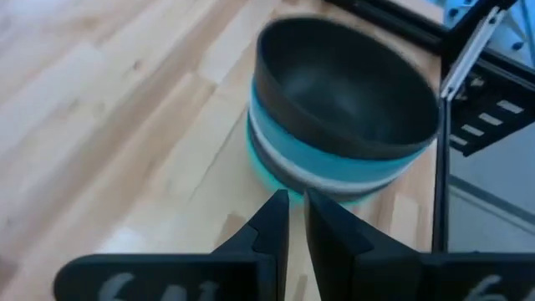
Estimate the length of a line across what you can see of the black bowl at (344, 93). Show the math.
Physical span ~ 13.7 cm
Edges: (256, 55), (435, 132)
Apparent span = sqrt((435 - 256)**2 + (132 - 55)**2) = 195 px
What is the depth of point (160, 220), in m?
0.261
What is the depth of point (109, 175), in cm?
27.0
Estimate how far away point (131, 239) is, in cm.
24.7
